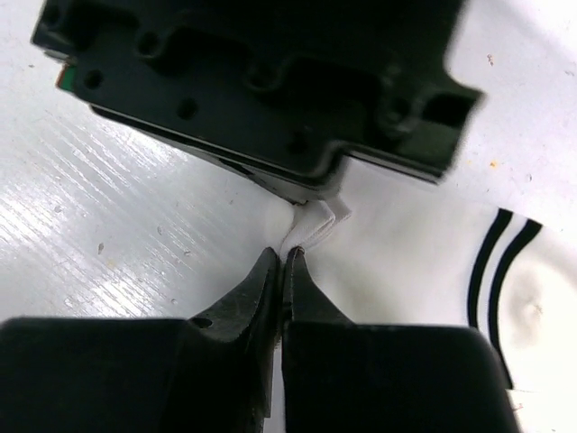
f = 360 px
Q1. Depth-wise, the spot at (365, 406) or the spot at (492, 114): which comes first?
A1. The spot at (365, 406)

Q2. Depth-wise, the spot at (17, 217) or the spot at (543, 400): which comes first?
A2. The spot at (17, 217)

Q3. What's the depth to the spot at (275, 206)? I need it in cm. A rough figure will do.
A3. 16 centimetres

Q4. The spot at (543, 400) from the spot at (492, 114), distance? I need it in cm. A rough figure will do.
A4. 14 centimetres

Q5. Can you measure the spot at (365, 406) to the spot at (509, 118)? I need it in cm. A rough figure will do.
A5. 20 centimetres

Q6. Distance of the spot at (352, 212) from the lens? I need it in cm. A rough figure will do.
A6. 16 centimetres

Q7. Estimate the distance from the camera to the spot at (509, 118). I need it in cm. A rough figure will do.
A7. 18 centimetres

